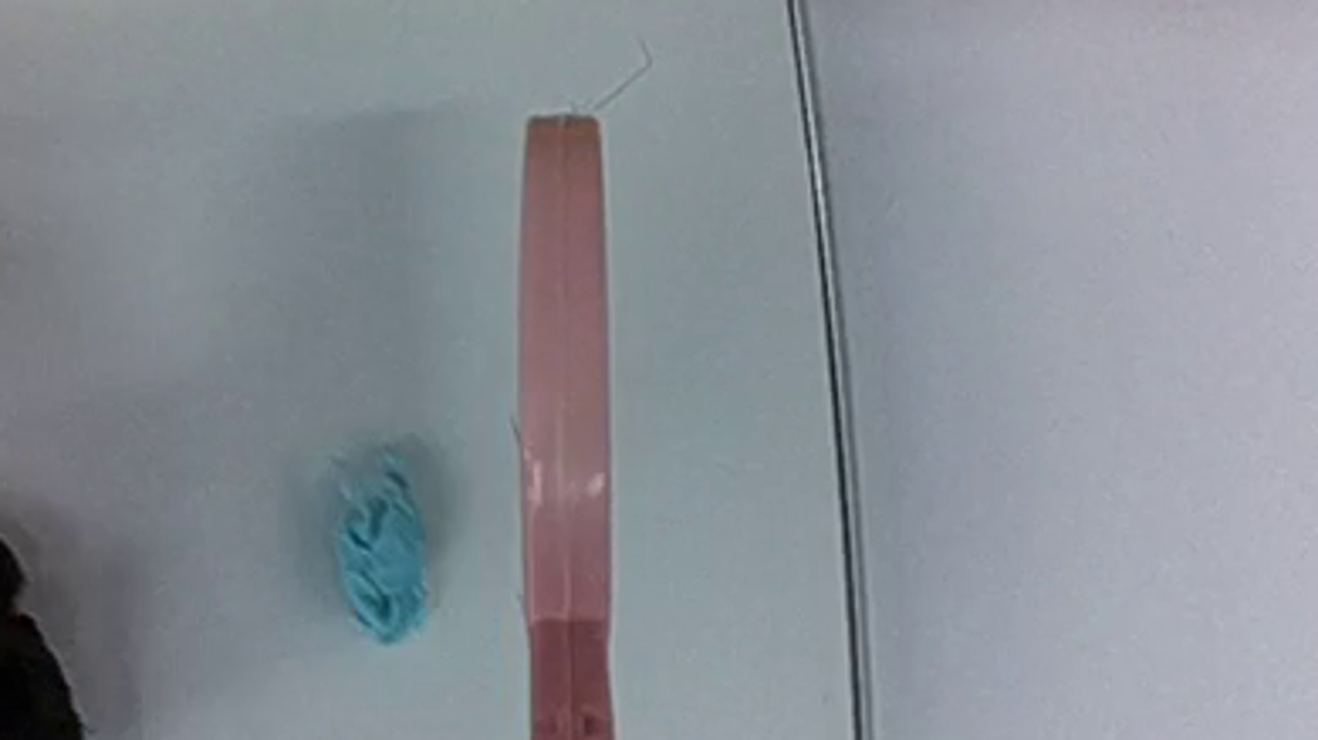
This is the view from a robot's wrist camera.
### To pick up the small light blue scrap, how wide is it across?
1.0 inches

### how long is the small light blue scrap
2.0 inches

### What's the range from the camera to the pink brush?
5.1 inches

